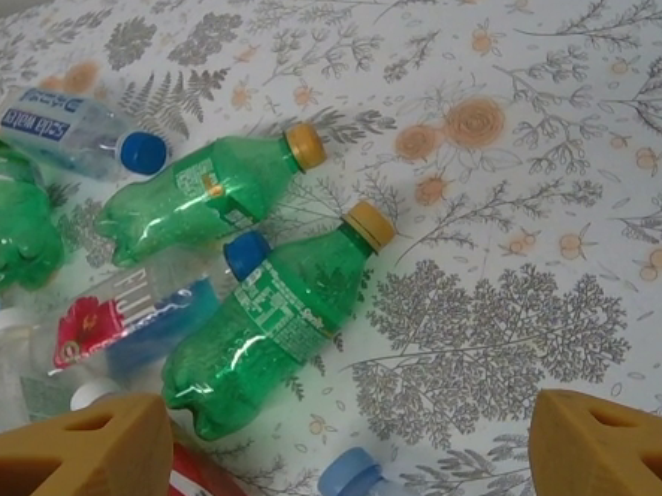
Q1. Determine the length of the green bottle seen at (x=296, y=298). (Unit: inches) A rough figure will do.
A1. Somewhere around 6 inches.

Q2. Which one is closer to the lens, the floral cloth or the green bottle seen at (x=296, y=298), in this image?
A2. Should be the green bottle.

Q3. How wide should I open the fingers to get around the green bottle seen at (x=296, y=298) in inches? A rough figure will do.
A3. About 2 inches, judging by the image.

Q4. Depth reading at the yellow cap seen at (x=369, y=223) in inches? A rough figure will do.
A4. The camera is 13 inches from the yellow cap seen at (x=369, y=223).

